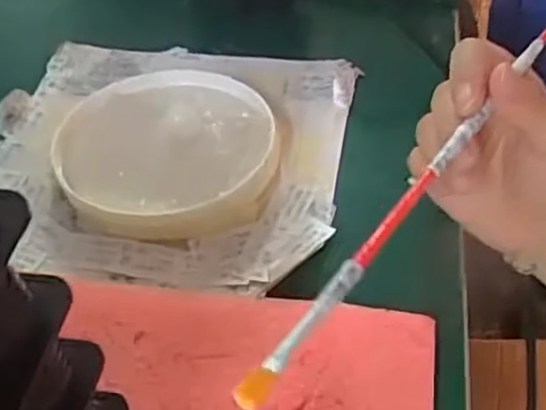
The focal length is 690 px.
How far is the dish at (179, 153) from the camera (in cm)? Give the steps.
Opposite edges: (50, 150), (280, 150)
Real size: about 12.9 cm
Size in the image = 280 - 50 = 230 px
Distance = focal length * real size / size in the image = 690 * 12.9 / 230 = 38.7 cm
